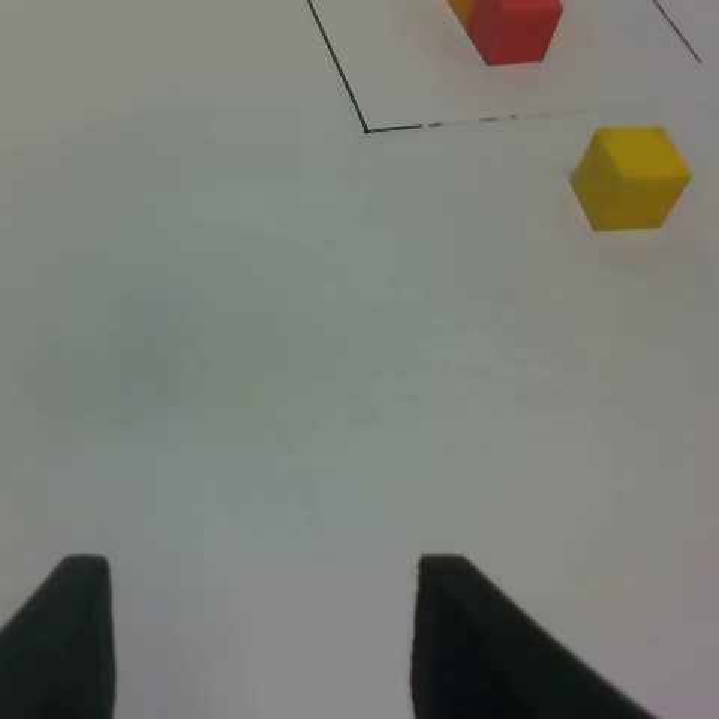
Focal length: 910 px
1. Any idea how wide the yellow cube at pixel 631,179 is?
6.1 cm
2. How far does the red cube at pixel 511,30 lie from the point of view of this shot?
57.8 cm
